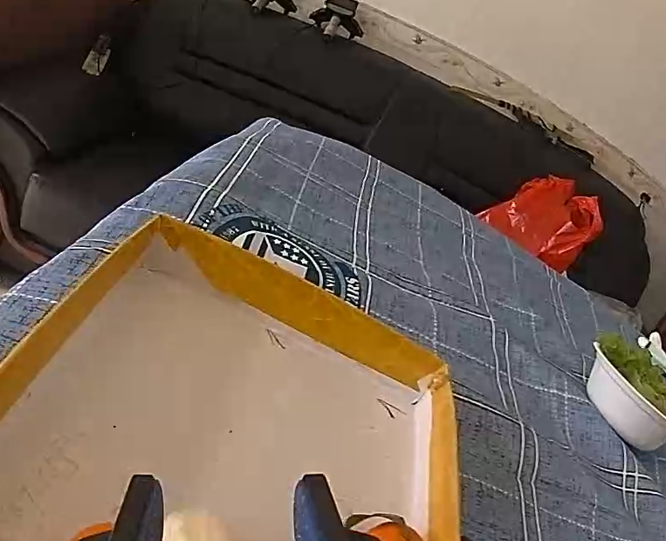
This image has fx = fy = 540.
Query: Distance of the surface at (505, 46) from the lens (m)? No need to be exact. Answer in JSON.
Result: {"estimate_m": 1.6}
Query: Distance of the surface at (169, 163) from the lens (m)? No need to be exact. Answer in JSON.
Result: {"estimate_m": 1.4}
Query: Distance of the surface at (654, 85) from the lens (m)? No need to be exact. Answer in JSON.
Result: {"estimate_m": 1.6}
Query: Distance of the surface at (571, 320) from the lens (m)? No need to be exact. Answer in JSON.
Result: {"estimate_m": 0.7}
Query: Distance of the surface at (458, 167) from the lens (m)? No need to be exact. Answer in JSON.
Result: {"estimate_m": 1.6}
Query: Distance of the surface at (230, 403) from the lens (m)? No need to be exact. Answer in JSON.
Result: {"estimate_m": 0.3}
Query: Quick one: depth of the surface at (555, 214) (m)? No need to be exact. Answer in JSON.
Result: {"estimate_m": 1.2}
